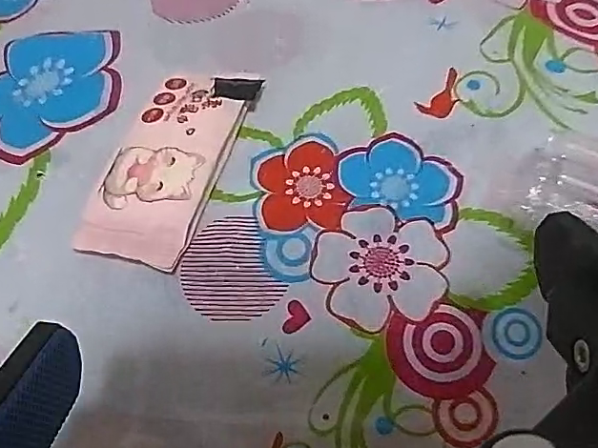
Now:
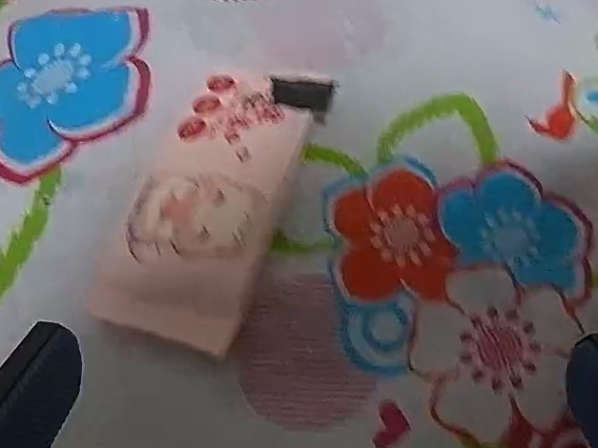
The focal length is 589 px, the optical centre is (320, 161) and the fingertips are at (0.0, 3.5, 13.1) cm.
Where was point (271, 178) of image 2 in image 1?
[211, 147]
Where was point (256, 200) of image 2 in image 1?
[199, 163]
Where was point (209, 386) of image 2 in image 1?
[160, 292]
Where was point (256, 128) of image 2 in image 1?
[201, 112]
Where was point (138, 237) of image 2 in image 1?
[110, 192]
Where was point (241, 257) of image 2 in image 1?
[188, 203]
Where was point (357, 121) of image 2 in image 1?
[279, 108]
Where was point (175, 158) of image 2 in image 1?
[140, 136]
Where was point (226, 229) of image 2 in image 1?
[177, 183]
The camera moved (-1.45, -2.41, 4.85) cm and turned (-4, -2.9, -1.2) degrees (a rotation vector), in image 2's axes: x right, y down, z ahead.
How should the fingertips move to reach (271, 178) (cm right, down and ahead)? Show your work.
Match in image 1: (211, 147)
Lens distortion: small
With the camera's turn undone = (211, 147) rotated by (4, 2.9, 1.2) degrees = (242, 104)
Parallax in y = 104 - 178 = -74 px
Pixels from centre = 104 - 161 = -57 px
Depth = (focal length · move down - pixels from centre · move ahead) / parallax = (589 · (-2.41) - (-57) · 4.85) / (-74) = (-1419.49 - (-276.45)) / (-74) = -1143.04 / (-74) = 15.4 cm
Right of the camera = (x - centre x) · depth / focal length = (271 - 320) · 15.4 / 589 = -1.3 cm
Down from the camera = (y - centre y) · depth / focal length = (178 - 161) · 15.4 / 589 = 0.4 cm
From the fingertips = (right, down, depth) - fingertips = (-1.3, 0.4, 15.4) - (0.0, 3.5, 13.1) = (-1.3, -3.1, 2.3) cm
Between the fingers? no
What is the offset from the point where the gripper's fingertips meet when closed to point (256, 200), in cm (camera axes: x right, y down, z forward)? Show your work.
Match in image 1: (199, 163)
Lens distortion: small
With the camera's turn undone = (199, 163) rotated by (4, 2.9, 1.2) degrees = (230, 120)
Parallax in y = 120 - 200 = -80 px
Pixels from centre = 120 - 161 = -41 px
Depth = (focal length · move down - pixels from centre · move ahead) / parallax = (589 · (-2.41) - (-41) · 4.85) / (-80) = (-1419.49 - (-198.85)) / (-80) = -1220.64 / (-80) = 15.3 cm
Right of the camera = (x - centre x) · depth / focal length = (256 - 320) · 15.3 / 589 = -1.7 cm
Down from the camera = (y - centre y) · depth / focal length = (200 - 161) · 15.3 / 589 = 1.0 cm
From the fingertips = (right, down, depth) - fingertips = (-1.7, 1.0, 15.3) - (0.0, 3.5, 13.1) = (-1.7, -2.5, 2.2) cm
Between the fingers? no
